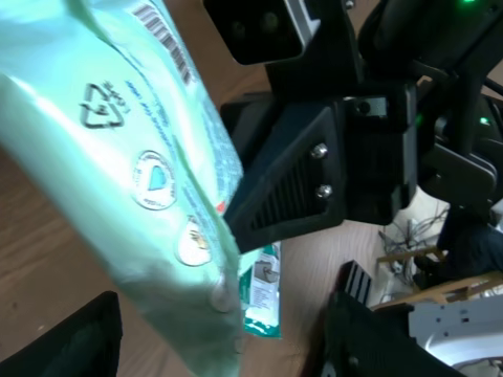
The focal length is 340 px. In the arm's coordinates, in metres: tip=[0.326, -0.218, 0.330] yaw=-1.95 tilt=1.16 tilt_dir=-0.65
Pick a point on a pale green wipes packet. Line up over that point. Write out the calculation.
Pale green wipes packet: at (69, 73)
Spot straight below the gripper: (219, 309)
Offset right in the picture ≈ -0.055 m
Offset up in the picture ≈ 0.024 m
Picture right, in the arm's axes = (cos(yaw), sin(yaw)) = (cos(-1.95), sin(-1.95)) = (-0.370, -0.929)
Picture up, in the arm's axes = (-sin(yaw), cos(yaw)) = (0.929, -0.370)
Move = offset right × picture right + offset up × picture up = -0.055 × (-0.370, -0.929) + 0.024 × (0.929, -0.370) = (0.043, 0.042) m
New position = tip + move = (0.326, -0.218) + (0.043, 0.042) = (0.369, -0.176) m
Distance to move = √(0.043² + 0.042²) = 0.060 m
Lined up already (within 0.02 m)? 0.060 ≥ 0.02, so no
